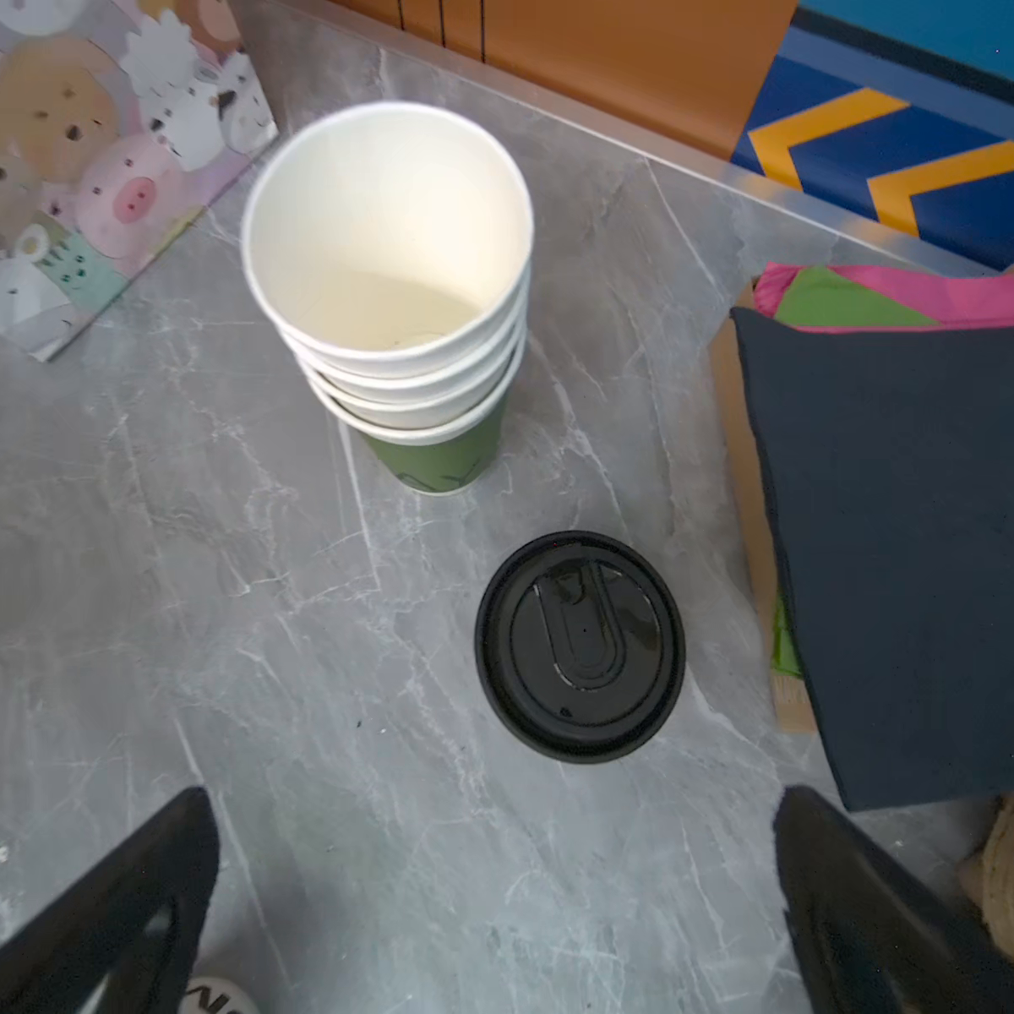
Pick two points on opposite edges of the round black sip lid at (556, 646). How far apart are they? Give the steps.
Real size ≈ 8.6 cm
Endpoints: (476, 646), (684, 646)
Apparent size = 684 - 476 = 208 px
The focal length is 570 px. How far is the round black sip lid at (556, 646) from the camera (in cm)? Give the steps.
Depth = focal length · real size / apparent size = 570 · 8.6 / 208 = 23.6 cm
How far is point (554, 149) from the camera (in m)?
0.39
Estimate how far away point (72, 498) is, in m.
0.32
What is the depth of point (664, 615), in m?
0.23
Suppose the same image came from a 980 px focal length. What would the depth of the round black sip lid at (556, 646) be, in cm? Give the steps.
Depth = focal length · real size / apparent size = 980 · 8.6 / 208 = 40.5 cm
